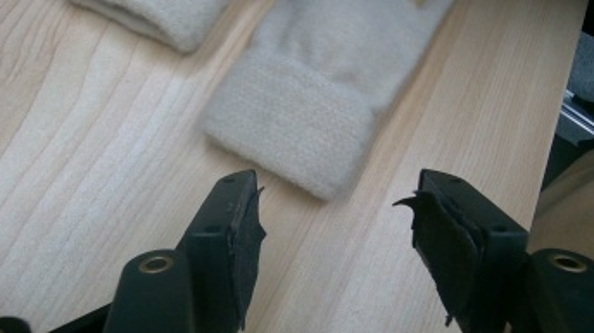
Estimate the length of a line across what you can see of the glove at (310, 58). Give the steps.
Real size ≈ 7.7 cm
Endpoints: (257, 29), (389, 102)
Size in pixels = √((389 − 257)² + (102 − 29)²) = 151 px
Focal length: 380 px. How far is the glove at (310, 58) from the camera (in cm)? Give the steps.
Distance from the camera = focal length × real size / size in pixels = 380 × 7.7 / 151 = 19.4 cm
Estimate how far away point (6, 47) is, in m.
0.17
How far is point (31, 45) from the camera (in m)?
0.17
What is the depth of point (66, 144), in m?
0.17
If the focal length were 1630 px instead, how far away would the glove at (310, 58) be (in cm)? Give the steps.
Distance from the camera = focal length × real size / size in pixels = 1630 × 7.7 / 151 = 83.1 cm
